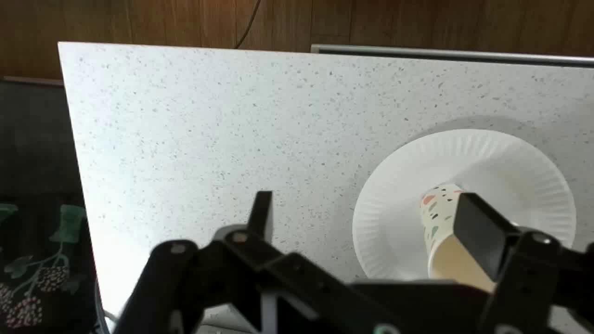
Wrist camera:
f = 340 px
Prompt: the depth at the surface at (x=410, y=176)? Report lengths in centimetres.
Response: 35.9 centimeters

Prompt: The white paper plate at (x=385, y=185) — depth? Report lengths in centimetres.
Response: 36.4 centimeters

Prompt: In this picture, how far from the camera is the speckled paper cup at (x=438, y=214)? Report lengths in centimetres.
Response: 30.7 centimeters

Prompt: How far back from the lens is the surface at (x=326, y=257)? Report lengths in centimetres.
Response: 41.2 centimeters

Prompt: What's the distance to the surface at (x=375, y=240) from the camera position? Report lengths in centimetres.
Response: 38.2 centimeters

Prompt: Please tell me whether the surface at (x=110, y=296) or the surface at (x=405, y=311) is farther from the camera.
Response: the surface at (x=110, y=296)

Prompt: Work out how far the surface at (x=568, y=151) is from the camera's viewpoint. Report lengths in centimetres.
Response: 33.5 centimeters

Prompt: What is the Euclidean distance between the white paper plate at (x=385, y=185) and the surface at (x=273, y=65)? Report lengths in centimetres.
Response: 17.3 centimeters

